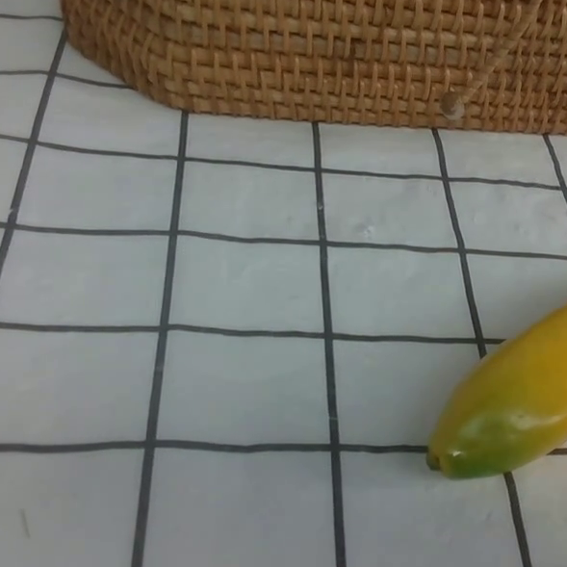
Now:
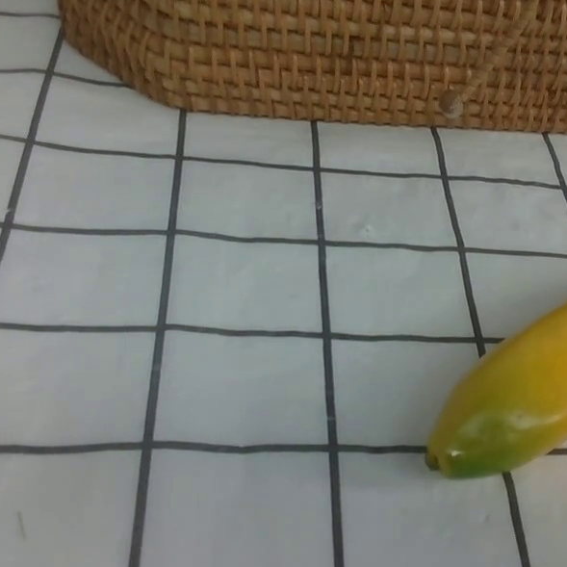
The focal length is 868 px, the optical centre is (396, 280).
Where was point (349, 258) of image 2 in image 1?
[351, 259]
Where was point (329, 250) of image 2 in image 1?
[331, 251]
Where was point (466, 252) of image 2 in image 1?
[467, 253]
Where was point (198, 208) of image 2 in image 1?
[200, 209]
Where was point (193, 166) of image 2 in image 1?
[195, 166]
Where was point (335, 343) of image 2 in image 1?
[337, 343]
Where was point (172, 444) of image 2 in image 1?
[175, 443]
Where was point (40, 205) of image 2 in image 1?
[43, 206]
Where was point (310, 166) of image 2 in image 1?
[311, 166]
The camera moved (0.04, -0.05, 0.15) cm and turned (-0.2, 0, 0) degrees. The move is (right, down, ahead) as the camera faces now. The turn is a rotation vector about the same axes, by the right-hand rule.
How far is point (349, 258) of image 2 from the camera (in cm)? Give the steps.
Same point in image 1: (351, 259)
Lens distortion: small
Corrected for the turn = (351, 259) rotated by (0.2, 0, 0) degrees = (351, 256)
Disparity in x = 351 − 349 = 2 px, too small to triangulate
Estimated depth ≈ 29.0 cm
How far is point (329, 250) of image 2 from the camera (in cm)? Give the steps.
Same point in image 1: (331, 251)
Lens distortion: small
Corrected for the turn = (331, 251) rotated by (0.2, 0, 0) degrees = (331, 248)
Disparity in x = 331 − 329 = 2 px, too small to triangulate
Estimated depth ≈ 29.0 cm
